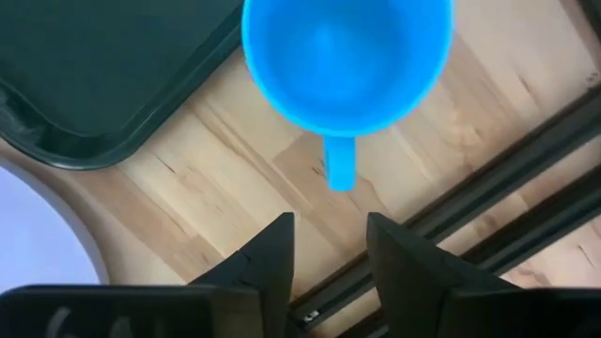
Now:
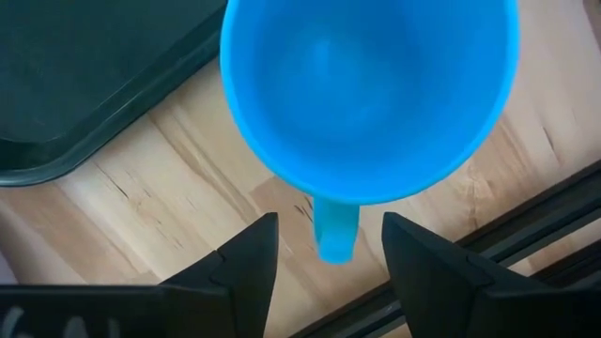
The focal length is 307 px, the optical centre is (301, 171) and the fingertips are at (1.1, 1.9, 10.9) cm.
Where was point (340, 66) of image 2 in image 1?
[336, 44]
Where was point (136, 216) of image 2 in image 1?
[183, 188]
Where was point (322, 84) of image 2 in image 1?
[323, 61]
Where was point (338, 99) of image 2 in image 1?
[337, 72]
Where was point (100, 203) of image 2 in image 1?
[153, 179]
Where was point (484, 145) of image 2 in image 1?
[466, 98]
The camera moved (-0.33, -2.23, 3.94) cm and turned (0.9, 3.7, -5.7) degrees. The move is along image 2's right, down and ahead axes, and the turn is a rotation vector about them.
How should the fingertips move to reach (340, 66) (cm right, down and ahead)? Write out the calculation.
In image 1: (336, 44)
Lens distortion: small
With the camera's turn undone = (336, 44) rotated by (-0.9, -3.7, 5.7) degrees = (328, 53)
Parallax in y = 53 - 66 = -13 px
Pixels from centre = 53 - 171 = -118 px
Depth = (focal length * move down - pixels from centre * move ahead) / parallax = (307 * (-2.23) - (-118) * 3.94) / (-13) = (-684.61 - (-464.92)) / (-13) = -219.69 / (-13) = 16.9 cm
Right of the camera = (x - centre x) * depth / focal length = (340 - 301) * 16.9 / 307 = 2.1 cm
Down from the camera = (y - centre y) * depth / focal length = (66 - 171) * 16.9 / 307 = -5.8 cm
From the fingertips = (right, down, depth) - fingertips = (2.1, -5.8, 16.9) - (1.1, 1.9, 10.9) = (1.0, -7.7, 6.0) cm
If I closed now, would that point be between the fingertips? no
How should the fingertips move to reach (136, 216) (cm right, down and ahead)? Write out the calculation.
In image 1: (183, 188)
Lens distortion: small
With the camera's turn undone = (183, 188) rotated by (-0.9, -3.7, 5.7) degrees = (158, 180)
Parallax in y = 180 - 216 = -36 px
Pixels from centre = 180 - 171 = 9 px
Depth = (focal length * move down - pixels from centre * move ahead) / parallax = (307 * (-2.23) - 9 * 3.94) / (-36) = (-684.61 - 35.46) / (-36) = -720.07 / (-36) = 20.0 cm
Right of the camera = (x - centre x) * depth / focal length = (136 - 301) * 20.0 / 307 = -10.7 cm
Down from the camera = (y - centre y) * depth / focal length = (216 - 171) * 20.0 / 307 = 2.9 cm
From the fingertips = (right, down, depth) - fingertips = (-10.7, 2.9, 20.0) - (1.1, 1.9, 10.9) = (-11.8, 1.0, 9.1) cm
If I closed now, would that point be between the fingertips? no
